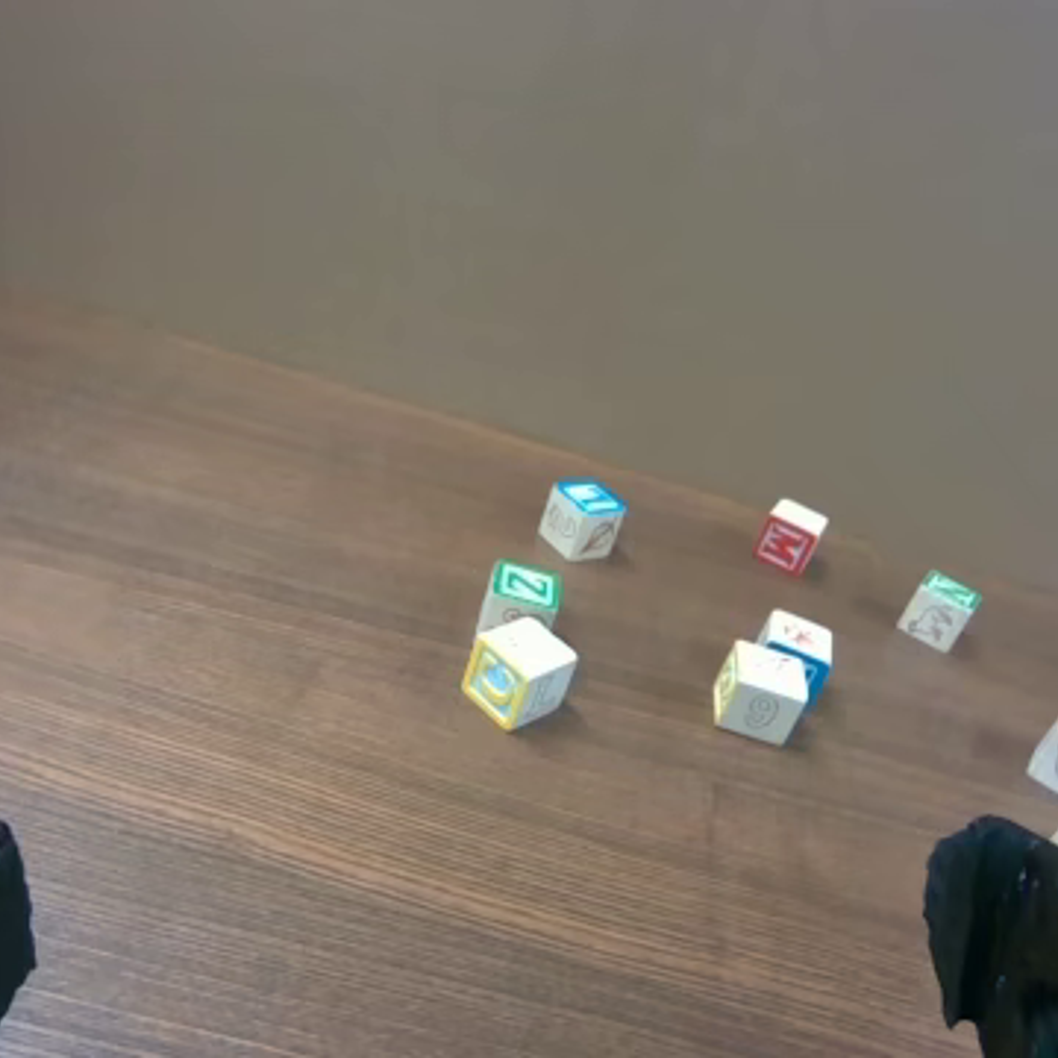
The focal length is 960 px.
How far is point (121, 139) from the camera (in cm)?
58.0
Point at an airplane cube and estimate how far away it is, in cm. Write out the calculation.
Location: (515, 677)
Opposite edges: (480, 633), (555, 708)
Size in the image = √((555 − 480)² + (708 − 633)²) = 106 px
Actual size ≈ 4.2 cm
Distance from the camera = focal length × actual size ÷ size in the image = 960 × 4.2 ÷ 106 = 38.0 cm
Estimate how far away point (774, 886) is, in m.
0.342
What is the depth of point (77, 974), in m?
0.249
